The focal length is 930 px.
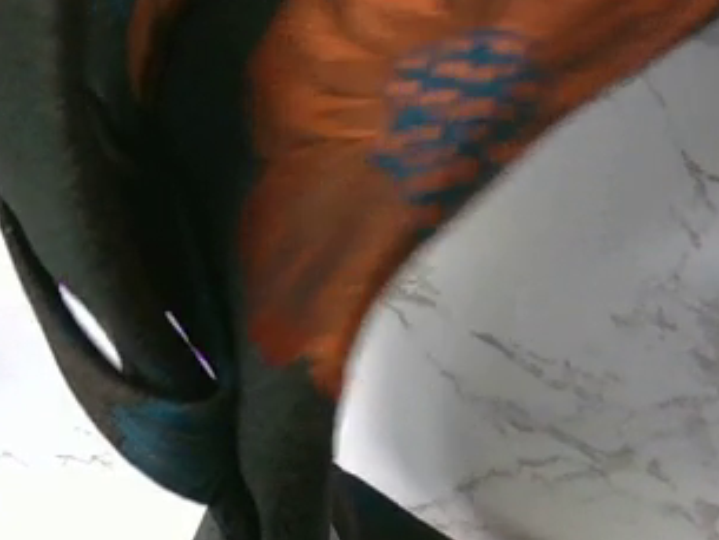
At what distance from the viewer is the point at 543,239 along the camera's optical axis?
0.156 m

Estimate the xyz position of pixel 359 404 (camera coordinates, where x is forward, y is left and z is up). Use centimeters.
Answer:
(18.8, 0.0, -2.8)

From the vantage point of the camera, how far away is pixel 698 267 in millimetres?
149

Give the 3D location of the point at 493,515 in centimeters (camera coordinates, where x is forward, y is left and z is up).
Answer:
(19.0, -2.8, -5.1)

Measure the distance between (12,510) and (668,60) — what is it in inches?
8.32

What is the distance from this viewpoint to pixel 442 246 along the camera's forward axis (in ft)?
0.536

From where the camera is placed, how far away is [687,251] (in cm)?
14.9

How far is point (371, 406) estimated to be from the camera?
187 millimetres

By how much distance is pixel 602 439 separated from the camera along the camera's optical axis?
0.172m

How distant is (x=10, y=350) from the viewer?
0.715 ft

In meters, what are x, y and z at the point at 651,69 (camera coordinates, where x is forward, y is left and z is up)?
(0.137, -0.041, 0.028)

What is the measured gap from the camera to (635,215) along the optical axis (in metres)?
0.149

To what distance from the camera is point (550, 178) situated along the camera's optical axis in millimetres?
150
